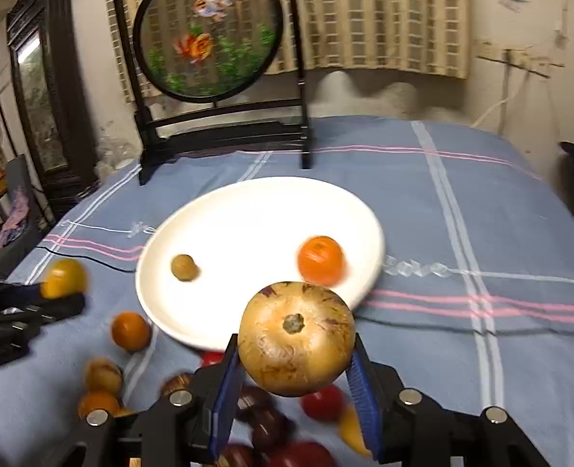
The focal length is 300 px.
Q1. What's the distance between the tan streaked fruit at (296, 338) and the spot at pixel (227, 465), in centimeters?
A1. Around 12.4 cm.

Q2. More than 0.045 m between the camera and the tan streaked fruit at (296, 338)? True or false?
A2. True

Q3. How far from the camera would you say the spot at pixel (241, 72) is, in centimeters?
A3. 48.0 cm, roughly.

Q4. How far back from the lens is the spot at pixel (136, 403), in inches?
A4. I'd say 7.8 in.

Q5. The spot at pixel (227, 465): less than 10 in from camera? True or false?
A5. True

